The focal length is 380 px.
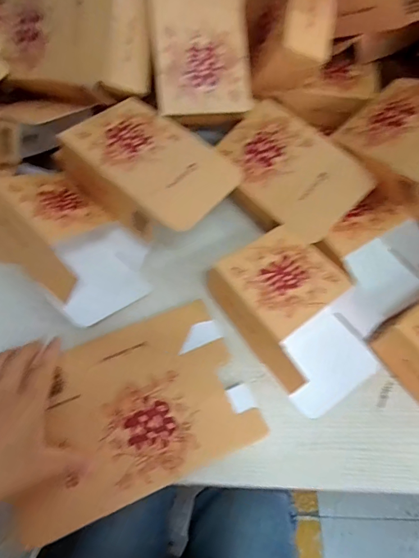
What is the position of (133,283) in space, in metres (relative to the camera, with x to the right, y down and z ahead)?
(-0.087, 0.005, 0.435)

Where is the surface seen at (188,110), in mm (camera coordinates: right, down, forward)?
(-23, -187, 422)

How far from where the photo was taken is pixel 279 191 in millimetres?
415

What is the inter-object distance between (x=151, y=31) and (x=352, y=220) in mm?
294

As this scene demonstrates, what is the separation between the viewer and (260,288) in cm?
36.2

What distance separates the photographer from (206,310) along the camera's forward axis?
398mm

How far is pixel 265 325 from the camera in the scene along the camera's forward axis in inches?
13.64

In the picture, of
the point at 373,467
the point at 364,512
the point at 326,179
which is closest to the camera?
the point at 373,467

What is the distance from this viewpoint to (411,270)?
43.4cm

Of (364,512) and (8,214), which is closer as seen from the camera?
(8,214)

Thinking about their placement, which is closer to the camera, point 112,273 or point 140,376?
point 140,376

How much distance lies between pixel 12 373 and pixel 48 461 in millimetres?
79

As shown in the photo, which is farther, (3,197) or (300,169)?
(300,169)

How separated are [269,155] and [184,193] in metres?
0.120

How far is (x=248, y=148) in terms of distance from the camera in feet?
1.432

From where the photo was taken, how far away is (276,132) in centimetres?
43.4

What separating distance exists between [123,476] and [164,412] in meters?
0.060

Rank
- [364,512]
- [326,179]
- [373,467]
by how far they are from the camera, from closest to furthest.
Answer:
[373,467] → [326,179] → [364,512]

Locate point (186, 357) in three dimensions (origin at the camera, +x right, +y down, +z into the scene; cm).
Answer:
(-2.3, 7.7, 37.0)

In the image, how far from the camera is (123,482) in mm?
314

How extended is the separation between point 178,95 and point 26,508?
1.352 feet

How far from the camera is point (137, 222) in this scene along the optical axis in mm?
383

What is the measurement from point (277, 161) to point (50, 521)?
39.8 centimetres
